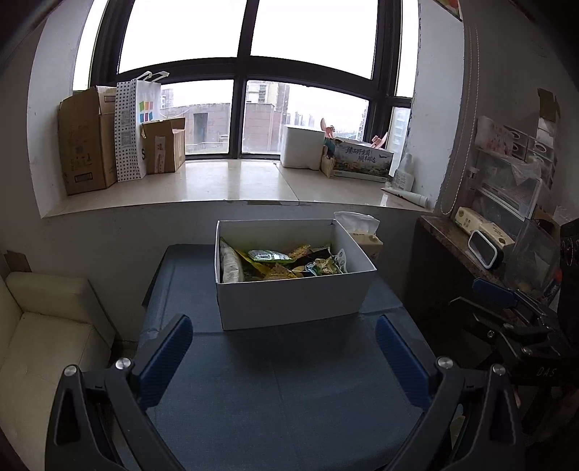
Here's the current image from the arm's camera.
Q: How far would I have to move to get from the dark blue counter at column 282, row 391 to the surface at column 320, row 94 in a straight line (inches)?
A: 47.3 inches.
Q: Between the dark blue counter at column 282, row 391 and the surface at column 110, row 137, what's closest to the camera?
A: The dark blue counter at column 282, row 391.
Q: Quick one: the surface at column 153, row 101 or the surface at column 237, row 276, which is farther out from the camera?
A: The surface at column 153, row 101.
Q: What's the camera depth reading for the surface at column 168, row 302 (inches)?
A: 16.4 inches.
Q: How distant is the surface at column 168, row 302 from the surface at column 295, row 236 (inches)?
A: 13.2 inches.
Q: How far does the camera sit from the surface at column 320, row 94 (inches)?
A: 36.1 inches.
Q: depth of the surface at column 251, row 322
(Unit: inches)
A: 15.4 inches.
